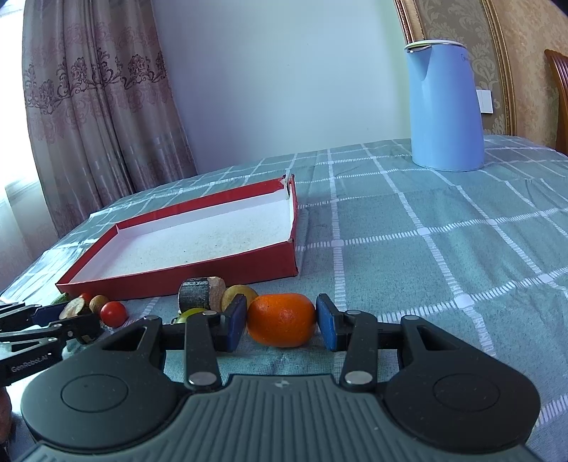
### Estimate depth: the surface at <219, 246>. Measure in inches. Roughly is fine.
The depth is 12 inches.

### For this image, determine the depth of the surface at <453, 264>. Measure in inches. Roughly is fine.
Close to 7 inches.

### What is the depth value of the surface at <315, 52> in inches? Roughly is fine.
Its depth is about 36 inches.

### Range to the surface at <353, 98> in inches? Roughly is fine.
Maybe 38 inches.

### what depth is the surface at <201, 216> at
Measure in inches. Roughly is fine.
16 inches, roughly.

